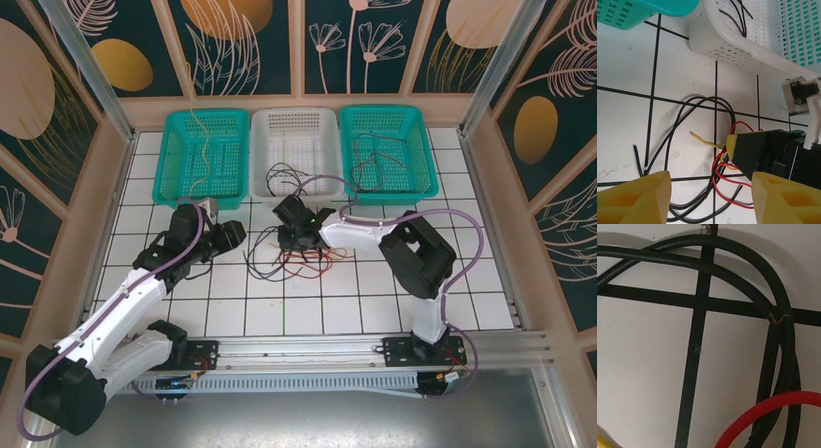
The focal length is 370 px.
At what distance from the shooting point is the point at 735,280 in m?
0.10

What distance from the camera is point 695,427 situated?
11.1 cm

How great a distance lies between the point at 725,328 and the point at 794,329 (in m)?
0.02

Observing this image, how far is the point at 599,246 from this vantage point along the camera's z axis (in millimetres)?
114

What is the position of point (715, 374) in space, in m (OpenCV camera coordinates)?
(0.002, 0.011, 0.109)

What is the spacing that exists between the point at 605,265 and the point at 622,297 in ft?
0.04

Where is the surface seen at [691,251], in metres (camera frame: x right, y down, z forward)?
(-0.005, -0.024, 0.109)

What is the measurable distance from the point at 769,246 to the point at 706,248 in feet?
0.06

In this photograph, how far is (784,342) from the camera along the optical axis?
3.95 inches

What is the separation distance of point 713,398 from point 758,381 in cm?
1.4

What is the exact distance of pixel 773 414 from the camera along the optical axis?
0.10 meters

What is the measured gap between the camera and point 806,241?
101 mm

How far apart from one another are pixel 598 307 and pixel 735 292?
1.73 inches

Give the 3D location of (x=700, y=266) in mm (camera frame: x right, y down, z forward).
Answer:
(-3, -19, 107)

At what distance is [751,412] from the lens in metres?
0.09

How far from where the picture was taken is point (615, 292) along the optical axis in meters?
0.12

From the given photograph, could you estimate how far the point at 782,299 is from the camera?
0.10 meters
